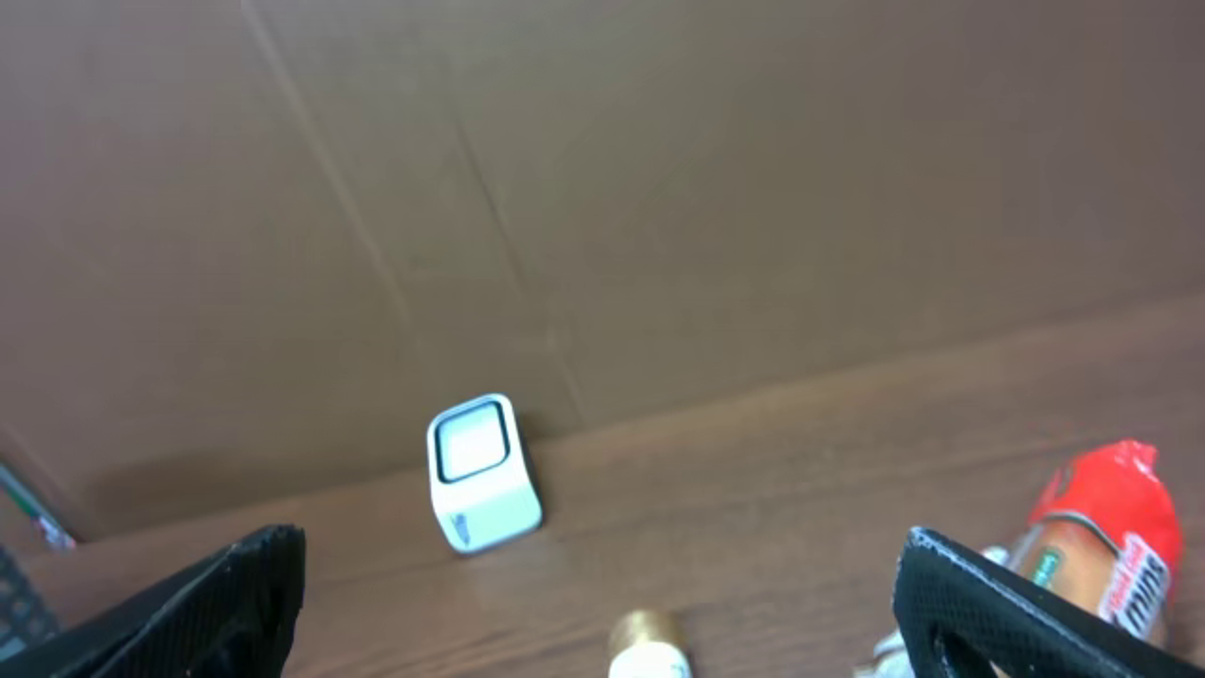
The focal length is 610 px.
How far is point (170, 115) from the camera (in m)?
0.58
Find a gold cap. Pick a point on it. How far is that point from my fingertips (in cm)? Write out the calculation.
Where the fingertips would meet: pixel (595, 561), depth ≈ 9.5 cm
Gold cap: pixel (646, 624), depth ≈ 37.5 cm
Ahead = object depth - fingertip depth = 37.5 - 9.5 = 28.0 cm
Right of the fingertips ≈ 3.1 cm
Down from the fingertips ≈ 14.3 cm
Total distance = √(ahead² + right² + down²) = √(28.0² + 3.1² + 14.3²) = 31.6 cm
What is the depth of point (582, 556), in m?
0.51
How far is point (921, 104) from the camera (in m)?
0.50
